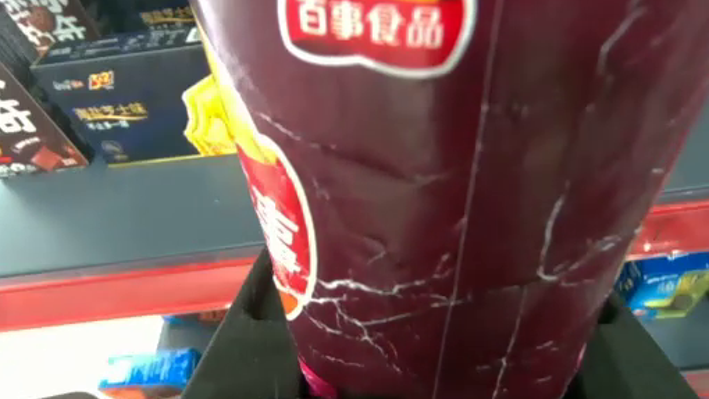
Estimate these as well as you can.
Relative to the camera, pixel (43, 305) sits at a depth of 34.7 cm.
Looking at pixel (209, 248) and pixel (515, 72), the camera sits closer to pixel (515, 72).
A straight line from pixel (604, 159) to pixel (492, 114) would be 1.3 cm long.
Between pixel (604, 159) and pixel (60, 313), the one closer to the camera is pixel (604, 159).
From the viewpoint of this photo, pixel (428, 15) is 3.5 cm away.
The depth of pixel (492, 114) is 3.9 cm.
